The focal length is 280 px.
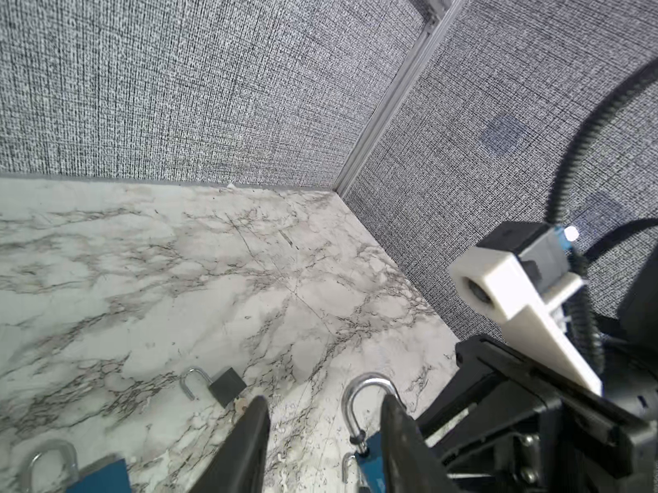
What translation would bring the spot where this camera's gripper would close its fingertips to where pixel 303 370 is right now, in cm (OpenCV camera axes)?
(-3.2, 10.9, 28.8)

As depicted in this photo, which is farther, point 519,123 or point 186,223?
point 519,123

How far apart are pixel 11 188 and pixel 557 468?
58.8 centimetres

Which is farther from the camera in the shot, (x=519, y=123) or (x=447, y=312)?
(x=447, y=312)

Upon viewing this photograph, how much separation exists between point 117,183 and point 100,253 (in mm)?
144

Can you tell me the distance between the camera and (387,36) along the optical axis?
0.63 meters

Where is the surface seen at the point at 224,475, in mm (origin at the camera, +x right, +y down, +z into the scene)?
(-24, 48, 61)

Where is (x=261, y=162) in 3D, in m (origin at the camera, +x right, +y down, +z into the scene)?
(-0.157, -0.183, 0.645)

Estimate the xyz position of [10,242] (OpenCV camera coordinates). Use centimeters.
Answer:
(-35.8, -0.5, 30.2)

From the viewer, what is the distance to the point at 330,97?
2.133 feet

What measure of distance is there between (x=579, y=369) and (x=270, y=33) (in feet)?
1.88

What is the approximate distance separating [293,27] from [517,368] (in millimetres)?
573

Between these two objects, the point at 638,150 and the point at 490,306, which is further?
the point at 638,150

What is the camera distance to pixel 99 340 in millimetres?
283

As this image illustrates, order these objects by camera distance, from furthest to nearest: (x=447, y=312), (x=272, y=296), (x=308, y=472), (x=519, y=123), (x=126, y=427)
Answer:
1. (x=447, y=312)
2. (x=519, y=123)
3. (x=272, y=296)
4. (x=308, y=472)
5. (x=126, y=427)

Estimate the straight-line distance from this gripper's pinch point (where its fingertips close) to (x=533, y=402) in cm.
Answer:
12.4

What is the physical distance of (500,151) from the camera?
0.62 metres

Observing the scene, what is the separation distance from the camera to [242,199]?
574 millimetres

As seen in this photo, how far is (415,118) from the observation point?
728 mm

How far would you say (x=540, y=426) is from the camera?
0.464ft

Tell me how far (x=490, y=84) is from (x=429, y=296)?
0.48m

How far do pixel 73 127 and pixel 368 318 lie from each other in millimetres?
547

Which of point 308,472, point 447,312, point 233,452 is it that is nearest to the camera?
point 233,452

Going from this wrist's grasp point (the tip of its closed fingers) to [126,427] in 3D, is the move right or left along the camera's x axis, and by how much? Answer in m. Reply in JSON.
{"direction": "left", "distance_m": 0.185}

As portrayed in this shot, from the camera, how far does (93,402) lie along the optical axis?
248mm

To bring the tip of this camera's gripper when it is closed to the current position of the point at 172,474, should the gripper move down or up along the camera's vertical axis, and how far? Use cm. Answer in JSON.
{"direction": "down", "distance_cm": 14.1}

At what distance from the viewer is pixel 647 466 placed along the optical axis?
0.12 meters
